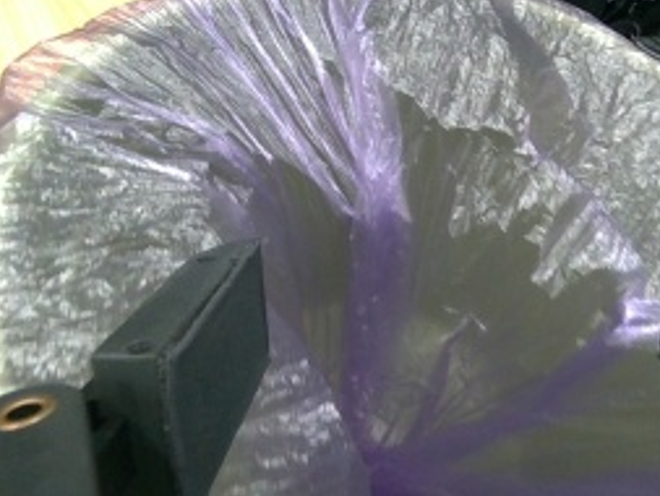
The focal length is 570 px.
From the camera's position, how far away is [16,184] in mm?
122

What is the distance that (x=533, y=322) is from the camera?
0.150 meters

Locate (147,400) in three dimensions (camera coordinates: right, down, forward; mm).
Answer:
(-20, 17, 67)

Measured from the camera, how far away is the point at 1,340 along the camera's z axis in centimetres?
10.9

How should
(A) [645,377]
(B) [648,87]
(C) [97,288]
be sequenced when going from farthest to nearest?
(B) [648,87], (A) [645,377], (C) [97,288]

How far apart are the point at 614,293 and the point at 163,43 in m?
0.133

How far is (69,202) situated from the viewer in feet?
0.407

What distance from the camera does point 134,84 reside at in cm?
14.3

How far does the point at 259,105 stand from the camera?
0.501 feet

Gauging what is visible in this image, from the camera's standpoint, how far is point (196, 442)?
73 mm

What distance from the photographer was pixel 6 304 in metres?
0.112

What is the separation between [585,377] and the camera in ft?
0.477

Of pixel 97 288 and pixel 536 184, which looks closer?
pixel 97 288

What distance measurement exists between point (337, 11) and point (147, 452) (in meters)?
0.131

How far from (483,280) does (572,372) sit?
34 mm

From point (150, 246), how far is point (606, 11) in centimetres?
181.3

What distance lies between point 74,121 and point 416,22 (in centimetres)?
9.1

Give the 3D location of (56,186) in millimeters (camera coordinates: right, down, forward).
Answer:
(-55, -13, 125)

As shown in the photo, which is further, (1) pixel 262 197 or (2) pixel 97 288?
(1) pixel 262 197

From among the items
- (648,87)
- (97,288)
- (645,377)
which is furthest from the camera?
(648,87)

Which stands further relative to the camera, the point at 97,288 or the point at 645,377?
the point at 645,377

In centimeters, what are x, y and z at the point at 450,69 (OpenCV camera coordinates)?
(3.3, -5.0, 15.3)

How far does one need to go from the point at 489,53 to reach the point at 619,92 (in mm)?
49
